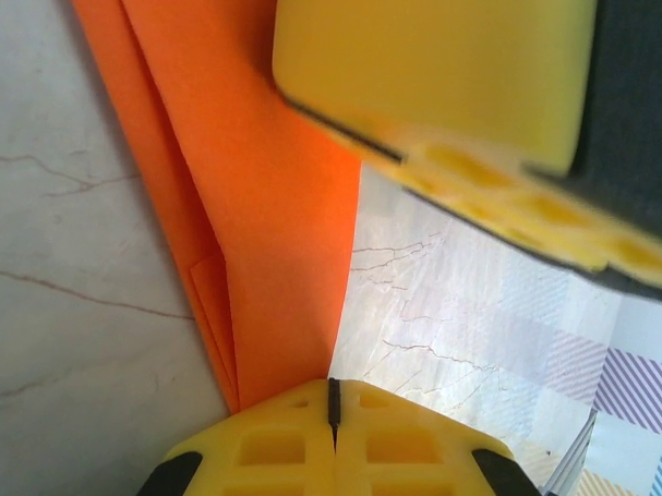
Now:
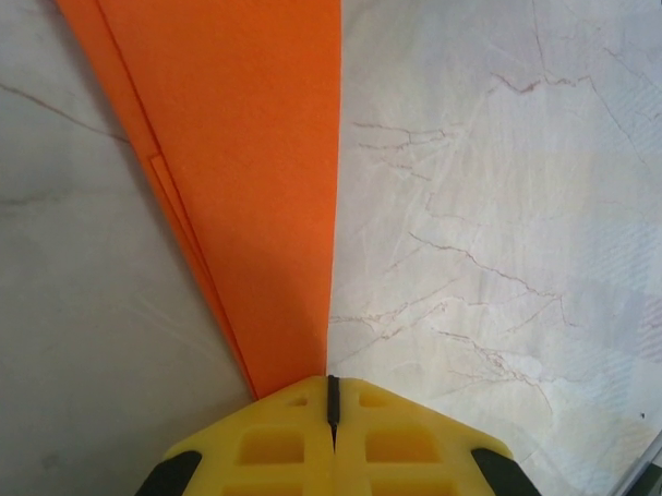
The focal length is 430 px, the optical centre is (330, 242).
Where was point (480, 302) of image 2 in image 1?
[434, 388]
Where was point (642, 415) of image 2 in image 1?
[548, 453]
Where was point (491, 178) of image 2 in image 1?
[456, 277]
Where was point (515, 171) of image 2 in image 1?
[476, 267]
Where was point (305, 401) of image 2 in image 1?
on the gripper
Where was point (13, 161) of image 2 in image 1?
[14, 351]
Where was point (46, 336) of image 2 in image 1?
out of view
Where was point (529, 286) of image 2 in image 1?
[475, 364]
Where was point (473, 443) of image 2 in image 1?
on the gripper
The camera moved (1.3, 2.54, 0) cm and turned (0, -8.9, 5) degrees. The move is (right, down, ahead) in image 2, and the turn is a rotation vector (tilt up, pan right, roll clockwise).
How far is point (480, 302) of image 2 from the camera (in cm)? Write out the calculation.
Match in image 1: (434, 388)
Lens distortion: small
With the camera's turn undone = (434, 388) rotated by (0, 8.9, -5) degrees = (521, 383)
Disparity in y = 383 - 302 = 81 px
Pixels from centre = 383 - 242 = 141 px
Depth = (focal length * move down - pixels from centre * move ahead) / disparity = (430 * 2.54 - 141 * 0) / 81 = (1092.2 - 0) / 81 = 1092.2 / 81 = 13.5 cm
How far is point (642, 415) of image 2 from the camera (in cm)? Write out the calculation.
Match in image 1: (548, 453)
Lens distortion: small
With the camera's turn undone = (548, 453) rotated by (0, 8.9, -5) degrees = (660, 450)
Disparity in y = 450 - 415 = 35 px
Pixels from centre = 450 - 242 = 208 px
Depth = (focal length * move down - pixels from centre * move ahead) / disparity = (430 * 2.54 - 208 * 0) / 35 = (1092.2 - 0) / 35 = 1092.2 / 35 = 31.2 cm
